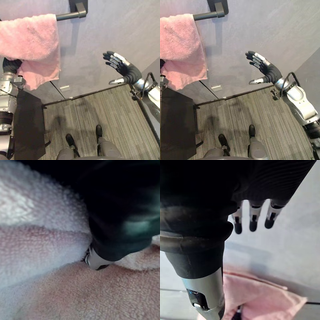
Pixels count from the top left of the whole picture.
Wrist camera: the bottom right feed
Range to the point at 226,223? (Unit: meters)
0.064 meters
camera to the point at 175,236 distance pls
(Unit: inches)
2.1 inches
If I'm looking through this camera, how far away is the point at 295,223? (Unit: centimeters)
31.9 centimeters
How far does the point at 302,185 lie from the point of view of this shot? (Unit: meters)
0.283 meters
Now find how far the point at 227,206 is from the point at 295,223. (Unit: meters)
0.320 meters
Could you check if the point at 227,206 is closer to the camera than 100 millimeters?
Yes
